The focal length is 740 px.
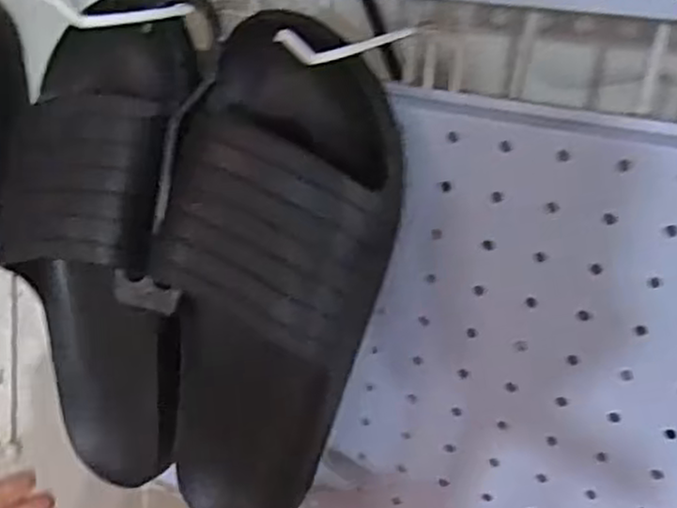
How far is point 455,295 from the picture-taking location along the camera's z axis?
1.266ft

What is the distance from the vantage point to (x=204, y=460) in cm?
40.8

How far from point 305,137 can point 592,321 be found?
16.5 centimetres

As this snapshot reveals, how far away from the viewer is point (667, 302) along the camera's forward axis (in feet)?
1.139

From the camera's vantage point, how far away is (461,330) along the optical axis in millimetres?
392

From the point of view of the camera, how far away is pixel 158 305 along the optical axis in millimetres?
371

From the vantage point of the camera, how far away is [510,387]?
394mm

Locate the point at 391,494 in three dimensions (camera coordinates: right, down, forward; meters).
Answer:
(0.031, 0.145, 0.447)

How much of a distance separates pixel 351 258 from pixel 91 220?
0.444ft

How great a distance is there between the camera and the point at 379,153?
1.140 feet

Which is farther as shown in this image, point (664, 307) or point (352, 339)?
point (352, 339)

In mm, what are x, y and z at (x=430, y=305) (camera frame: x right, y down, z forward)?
(48, 27, 394)

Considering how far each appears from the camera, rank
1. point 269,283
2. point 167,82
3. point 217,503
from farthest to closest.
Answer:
point 217,503 → point 167,82 → point 269,283

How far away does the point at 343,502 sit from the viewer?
0.466m

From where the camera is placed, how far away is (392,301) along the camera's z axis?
1.314ft

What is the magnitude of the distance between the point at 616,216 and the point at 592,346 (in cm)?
6.8

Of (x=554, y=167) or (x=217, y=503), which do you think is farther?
(x=217, y=503)

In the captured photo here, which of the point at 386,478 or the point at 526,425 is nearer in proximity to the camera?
the point at 526,425

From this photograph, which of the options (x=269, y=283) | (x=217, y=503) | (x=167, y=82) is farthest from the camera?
(x=217, y=503)

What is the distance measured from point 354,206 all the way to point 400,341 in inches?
4.10

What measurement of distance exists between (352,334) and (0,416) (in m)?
0.595

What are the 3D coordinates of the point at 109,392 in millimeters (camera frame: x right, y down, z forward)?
(-137, 83, 431)

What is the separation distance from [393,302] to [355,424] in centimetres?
8.5
